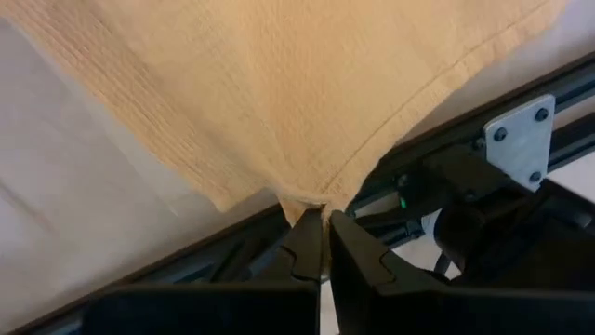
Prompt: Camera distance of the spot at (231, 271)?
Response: The spot at (231, 271) lies at roughly 17.5cm from the camera.

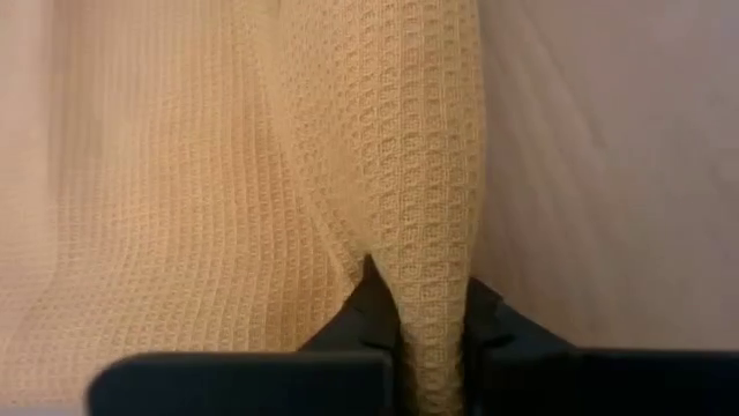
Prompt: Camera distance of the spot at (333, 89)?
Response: The spot at (333, 89) lies at roughly 9.8cm from the camera.

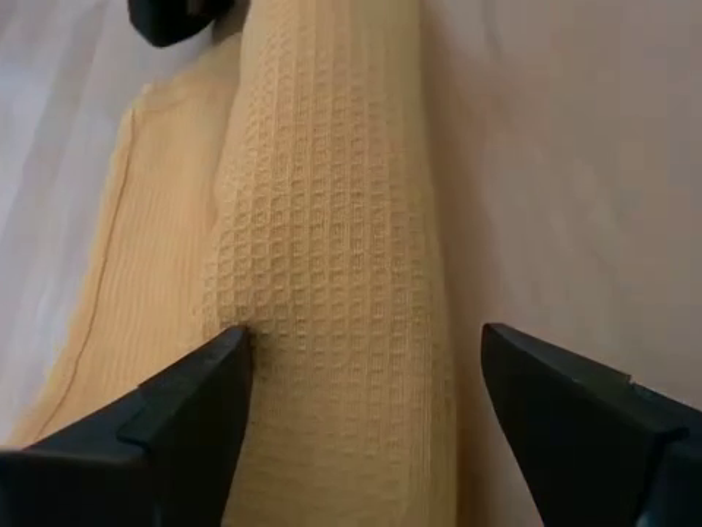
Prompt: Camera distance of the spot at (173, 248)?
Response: The spot at (173, 248) lies at roughly 20.8cm from the camera.

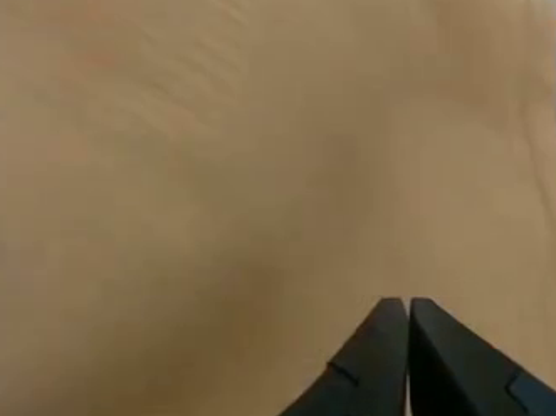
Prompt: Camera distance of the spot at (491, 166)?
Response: The spot at (491, 166) lies at roughly 18.8cm from the camera.

